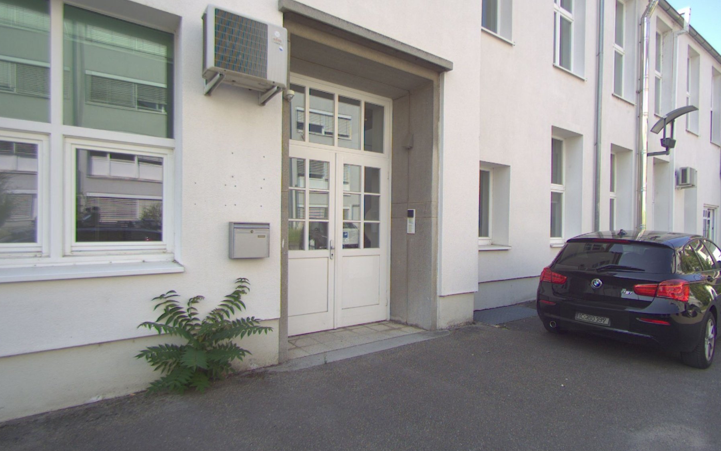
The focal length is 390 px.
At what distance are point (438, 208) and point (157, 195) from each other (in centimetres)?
340

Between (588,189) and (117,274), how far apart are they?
954 cm

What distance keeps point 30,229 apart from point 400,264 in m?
4.17

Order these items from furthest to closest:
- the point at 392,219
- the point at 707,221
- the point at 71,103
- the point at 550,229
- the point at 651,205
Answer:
1. the point at 707,221
2. the point at 651,205
3. the point at 550,229
4. the point at 392,219
5. the point at 71,103

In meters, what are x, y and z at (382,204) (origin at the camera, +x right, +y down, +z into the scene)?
(0.34, -0.31, 5.92)

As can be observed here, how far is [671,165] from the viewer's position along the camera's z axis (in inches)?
496

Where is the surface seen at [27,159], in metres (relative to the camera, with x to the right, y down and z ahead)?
(-2.58, -0.50, 3.08)

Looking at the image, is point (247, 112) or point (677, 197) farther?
point (677, 197)

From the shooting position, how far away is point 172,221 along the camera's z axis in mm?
3502

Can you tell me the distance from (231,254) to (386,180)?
2978mm

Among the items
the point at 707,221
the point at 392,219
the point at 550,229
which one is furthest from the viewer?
the point at 707,221

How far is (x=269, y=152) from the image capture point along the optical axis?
154 inches

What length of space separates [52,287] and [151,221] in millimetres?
907

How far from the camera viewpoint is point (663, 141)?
34.1 feet

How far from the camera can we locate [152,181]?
3.63 m

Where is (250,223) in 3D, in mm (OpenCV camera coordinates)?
(-1031, -18, 3709)

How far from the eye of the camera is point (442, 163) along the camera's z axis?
5.39 meters

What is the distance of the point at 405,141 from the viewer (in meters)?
5.61

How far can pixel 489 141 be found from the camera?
6.93 meters

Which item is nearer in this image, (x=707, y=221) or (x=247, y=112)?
(x=247, y=112)

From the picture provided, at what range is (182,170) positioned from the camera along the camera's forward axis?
345cm

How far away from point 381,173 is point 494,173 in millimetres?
2823

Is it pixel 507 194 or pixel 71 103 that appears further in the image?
pixel 507 194
